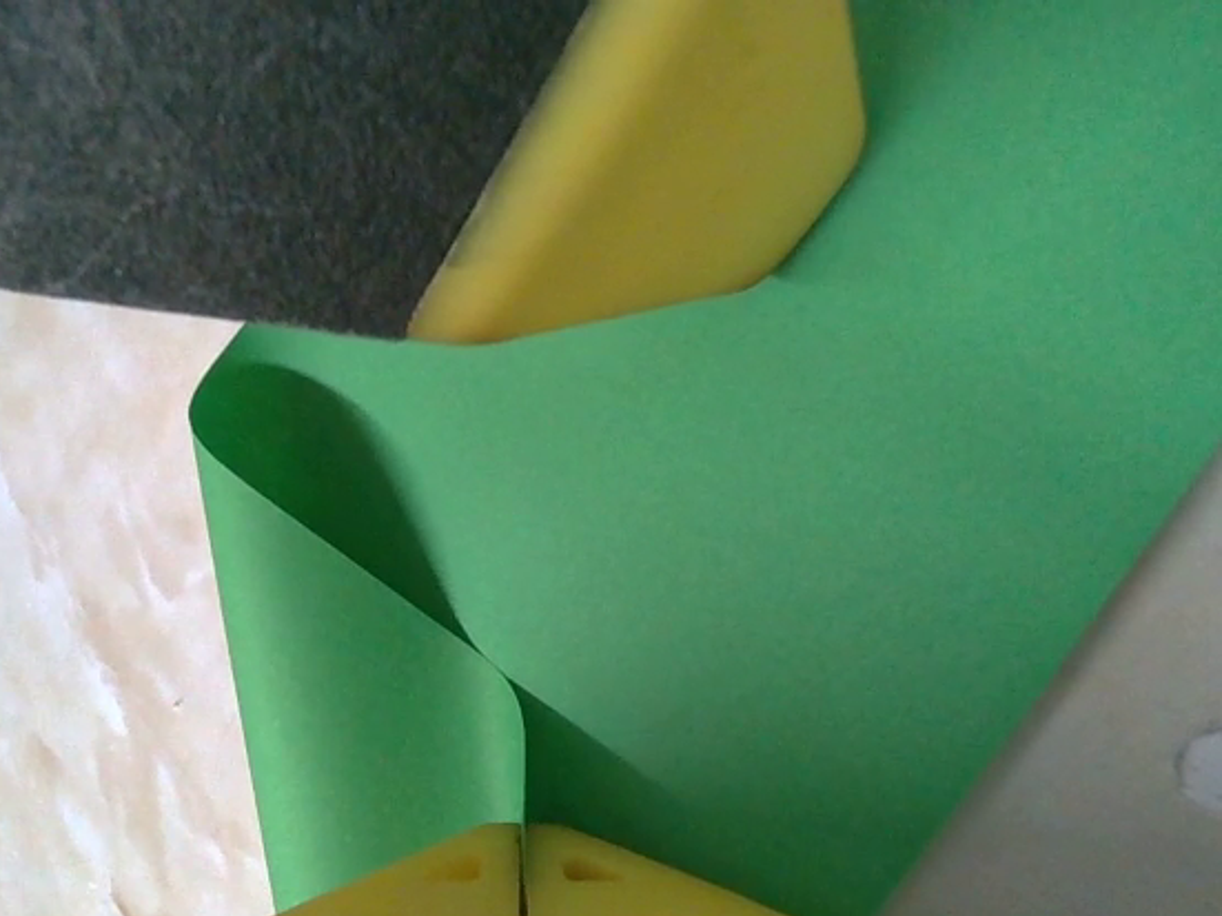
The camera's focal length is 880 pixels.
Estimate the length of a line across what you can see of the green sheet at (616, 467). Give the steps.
Physical size ≈ 10.8 cm
Edges: (200, 467), (1200, 467)
Apparent size = 1200 - 200 = 1000 px
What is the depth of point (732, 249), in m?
0.069
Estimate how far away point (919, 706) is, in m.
0.074
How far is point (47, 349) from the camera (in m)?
0.150
